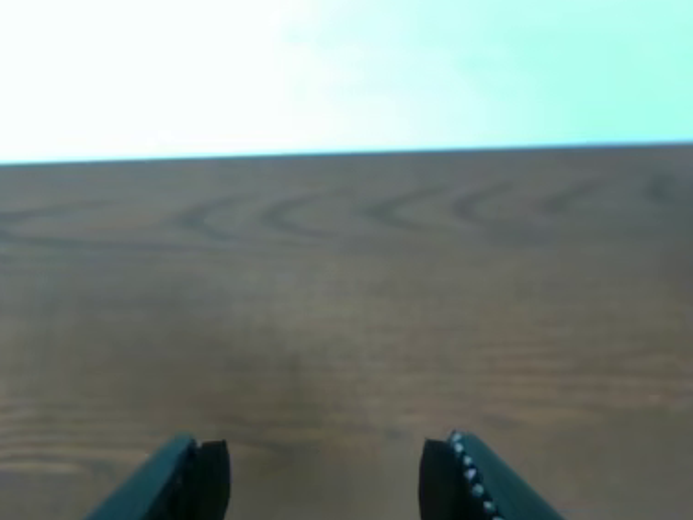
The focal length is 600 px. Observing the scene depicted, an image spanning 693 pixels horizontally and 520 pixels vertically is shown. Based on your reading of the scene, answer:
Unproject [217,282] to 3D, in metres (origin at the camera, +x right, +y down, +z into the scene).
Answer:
(-0.119, 0.020, 0.548)

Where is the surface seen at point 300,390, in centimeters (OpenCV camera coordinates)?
(-3.8, 10.6, 48.3)

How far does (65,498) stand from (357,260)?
0.318 meters

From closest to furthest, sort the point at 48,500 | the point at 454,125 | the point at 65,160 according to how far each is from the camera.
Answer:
the point at 48,500, the point at 65,160, the point at 454,125

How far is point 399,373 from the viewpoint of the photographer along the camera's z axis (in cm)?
50.2

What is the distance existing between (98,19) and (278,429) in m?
0.402

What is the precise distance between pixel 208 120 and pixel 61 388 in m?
0.313

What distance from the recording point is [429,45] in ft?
2.011

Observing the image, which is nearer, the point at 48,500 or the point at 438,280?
the point at 48,500

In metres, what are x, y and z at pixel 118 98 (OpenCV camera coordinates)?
(-0.232, -0.164, 0.597)

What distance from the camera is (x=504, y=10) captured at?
0.599 metres

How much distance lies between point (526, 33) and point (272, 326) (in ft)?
1.308

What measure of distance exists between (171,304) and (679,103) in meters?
0.629

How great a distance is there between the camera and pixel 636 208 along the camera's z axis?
67.5cm

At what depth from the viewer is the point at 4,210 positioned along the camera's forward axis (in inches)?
22.91

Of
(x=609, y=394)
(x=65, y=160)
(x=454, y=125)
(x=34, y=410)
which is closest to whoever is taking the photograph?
(x=34, y=410)

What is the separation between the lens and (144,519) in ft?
0.221

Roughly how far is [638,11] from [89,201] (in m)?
0.602

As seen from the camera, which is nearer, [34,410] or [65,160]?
[34,410]

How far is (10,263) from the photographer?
0.539 meters

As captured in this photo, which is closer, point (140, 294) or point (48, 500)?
point (48, 500)

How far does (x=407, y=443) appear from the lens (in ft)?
1.517

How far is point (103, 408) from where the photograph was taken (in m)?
0.455
